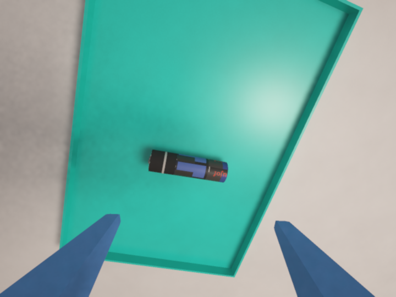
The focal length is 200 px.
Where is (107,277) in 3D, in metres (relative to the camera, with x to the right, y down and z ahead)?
(-0.099, 0.141, 0.218)

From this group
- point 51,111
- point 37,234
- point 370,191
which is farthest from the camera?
point 370,191

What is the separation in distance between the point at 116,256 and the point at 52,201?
81 millimetres

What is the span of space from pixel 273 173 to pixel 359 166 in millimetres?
92

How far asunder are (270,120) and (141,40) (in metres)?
0.121

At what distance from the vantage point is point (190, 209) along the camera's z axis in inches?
7.69

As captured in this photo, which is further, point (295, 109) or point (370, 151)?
point (370, 151)

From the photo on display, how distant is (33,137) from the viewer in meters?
0.160

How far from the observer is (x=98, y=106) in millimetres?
154

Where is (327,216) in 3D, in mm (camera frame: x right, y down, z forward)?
(144, 76, 220)

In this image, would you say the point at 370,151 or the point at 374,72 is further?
the point at 370,151

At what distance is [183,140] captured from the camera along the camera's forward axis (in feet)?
0.559

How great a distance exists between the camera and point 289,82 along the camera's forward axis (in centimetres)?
16.3

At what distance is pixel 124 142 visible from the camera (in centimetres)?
16.6

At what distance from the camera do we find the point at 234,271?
0.724 feet

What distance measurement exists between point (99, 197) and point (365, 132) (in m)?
0.257

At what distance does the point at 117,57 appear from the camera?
0.473 ft
